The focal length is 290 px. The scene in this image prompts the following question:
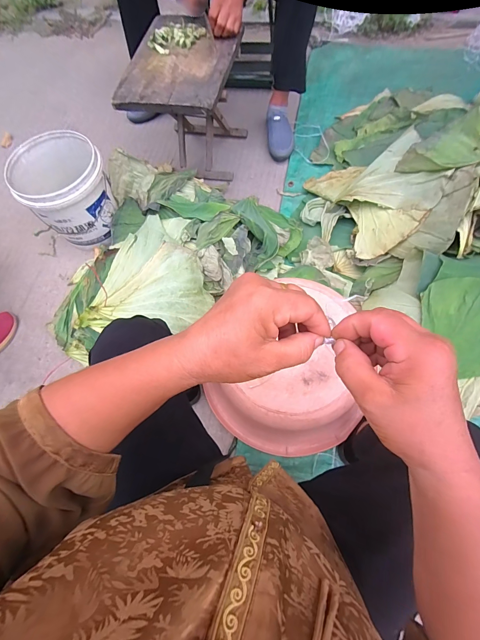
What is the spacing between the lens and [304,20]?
920 mm

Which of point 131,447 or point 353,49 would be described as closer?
point 131,447

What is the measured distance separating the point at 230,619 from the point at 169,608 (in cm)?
3.7

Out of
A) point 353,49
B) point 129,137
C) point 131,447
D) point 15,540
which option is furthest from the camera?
point 353,49

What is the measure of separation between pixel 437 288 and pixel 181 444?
71.1 cm

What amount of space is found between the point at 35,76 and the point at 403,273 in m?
1.85

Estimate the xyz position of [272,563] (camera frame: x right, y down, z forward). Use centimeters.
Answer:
(2.2, 16.4, 19.2)

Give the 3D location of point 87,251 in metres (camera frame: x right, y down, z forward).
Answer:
(-0.535, -0.241, 1.032)

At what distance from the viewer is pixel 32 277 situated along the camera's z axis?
1.02 metres

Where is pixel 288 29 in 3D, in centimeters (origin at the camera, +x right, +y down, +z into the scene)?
(15.6, -92.8, 95.6)

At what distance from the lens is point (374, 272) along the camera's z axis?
33.58 inches

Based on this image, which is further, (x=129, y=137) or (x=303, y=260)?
(x=129, y=137)

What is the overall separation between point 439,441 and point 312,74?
1688 mm

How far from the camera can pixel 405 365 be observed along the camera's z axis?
177 mm

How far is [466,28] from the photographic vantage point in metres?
1.40

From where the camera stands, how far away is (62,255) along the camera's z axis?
1035mm

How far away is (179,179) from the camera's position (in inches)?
39.99

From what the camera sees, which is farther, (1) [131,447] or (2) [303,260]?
(2) [303,260]

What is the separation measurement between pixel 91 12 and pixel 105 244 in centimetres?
159.5

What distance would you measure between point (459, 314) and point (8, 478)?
903mm

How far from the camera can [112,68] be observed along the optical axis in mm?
1478

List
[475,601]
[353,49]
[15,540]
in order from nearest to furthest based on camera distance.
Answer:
[475,601], [15,540], [353,49]

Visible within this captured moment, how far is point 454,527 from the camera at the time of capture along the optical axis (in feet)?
0.58
